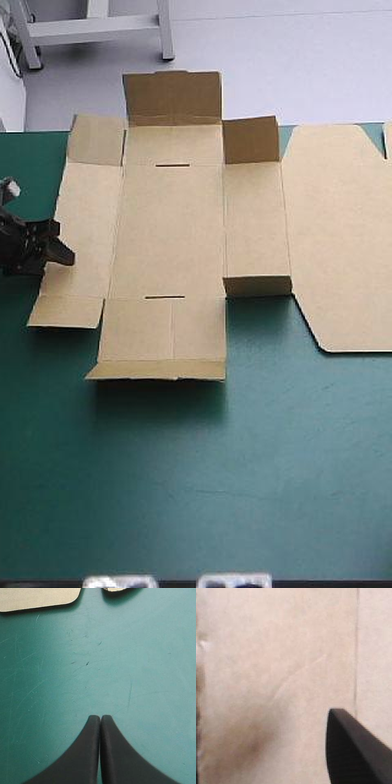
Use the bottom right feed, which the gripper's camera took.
nearer of the box at [276, 602] and the point at [328, 693]: box at [276, 602]
the point at [224, 696] observed depth (cm): 11.7
distance from camera to the point at [269, 747] (cm): 13.9
